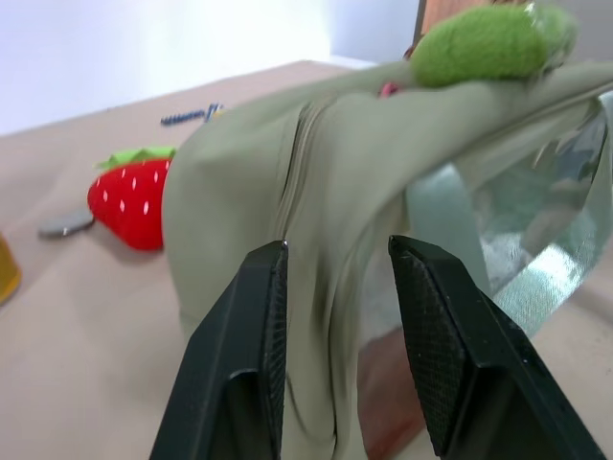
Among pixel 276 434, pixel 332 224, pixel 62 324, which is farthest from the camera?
pixel 62 324

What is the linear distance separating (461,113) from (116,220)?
0.807 feet

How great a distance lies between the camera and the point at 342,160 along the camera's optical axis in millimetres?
116

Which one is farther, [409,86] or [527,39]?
[409,86]

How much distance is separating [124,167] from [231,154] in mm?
212

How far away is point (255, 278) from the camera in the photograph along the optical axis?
0.076m

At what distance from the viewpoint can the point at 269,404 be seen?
0.064 metres

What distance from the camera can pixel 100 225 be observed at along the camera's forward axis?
32.9 cm

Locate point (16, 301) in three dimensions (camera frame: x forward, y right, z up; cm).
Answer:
(25.6, -20.1, -5.1)

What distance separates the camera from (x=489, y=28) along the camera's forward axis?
11.6cm

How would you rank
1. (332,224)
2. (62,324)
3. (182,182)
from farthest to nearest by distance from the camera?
(62,324) → (182,182) → (332,224)

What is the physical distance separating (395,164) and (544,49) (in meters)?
0.059

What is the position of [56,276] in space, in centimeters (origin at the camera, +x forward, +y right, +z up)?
(27.6, -18.7, -3.6)

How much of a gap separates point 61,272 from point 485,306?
304mm

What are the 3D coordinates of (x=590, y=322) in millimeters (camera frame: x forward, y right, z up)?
(246, 186, -63)

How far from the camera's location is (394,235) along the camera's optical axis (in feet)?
0.352

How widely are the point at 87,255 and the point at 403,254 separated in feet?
0.932

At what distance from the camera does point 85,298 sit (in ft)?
0.850

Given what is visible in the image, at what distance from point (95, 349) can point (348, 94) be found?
207 millimetres

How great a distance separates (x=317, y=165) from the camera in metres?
0.123

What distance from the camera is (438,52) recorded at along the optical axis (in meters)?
0.125

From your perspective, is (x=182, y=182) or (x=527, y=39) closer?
(x=527, y=39)

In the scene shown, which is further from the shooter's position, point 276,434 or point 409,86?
point 409,86
